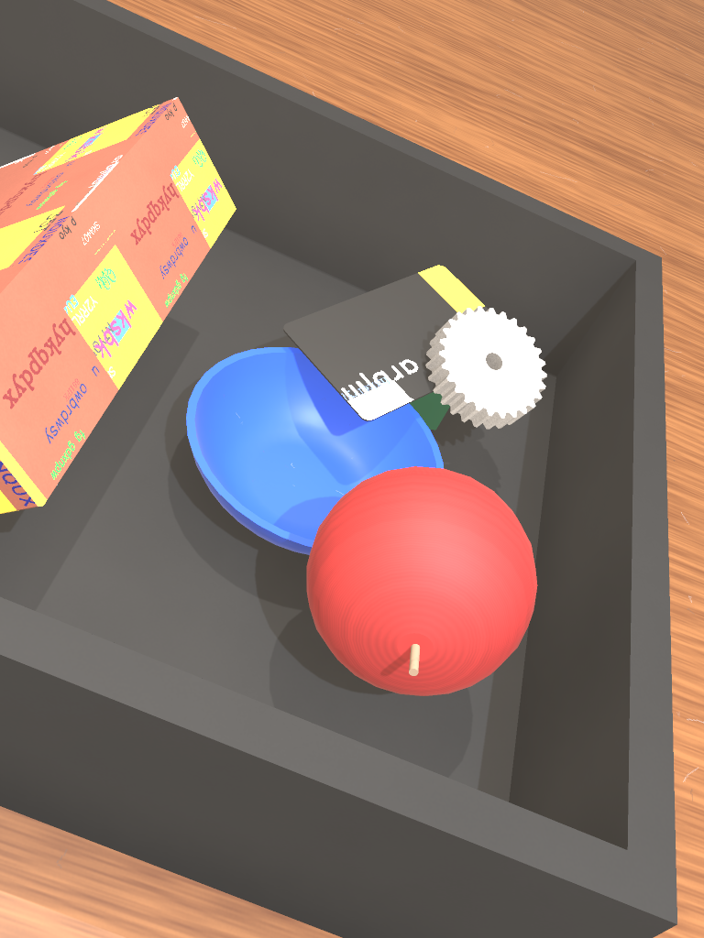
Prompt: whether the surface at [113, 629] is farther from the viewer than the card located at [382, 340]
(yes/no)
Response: no

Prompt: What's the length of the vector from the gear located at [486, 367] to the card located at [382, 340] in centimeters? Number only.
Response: 4.2

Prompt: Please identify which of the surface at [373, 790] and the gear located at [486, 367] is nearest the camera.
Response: surface at [373, 790]

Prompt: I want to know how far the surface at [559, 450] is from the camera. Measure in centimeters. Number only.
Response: 41.6

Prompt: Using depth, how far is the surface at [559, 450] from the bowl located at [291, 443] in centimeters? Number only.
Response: 12.0

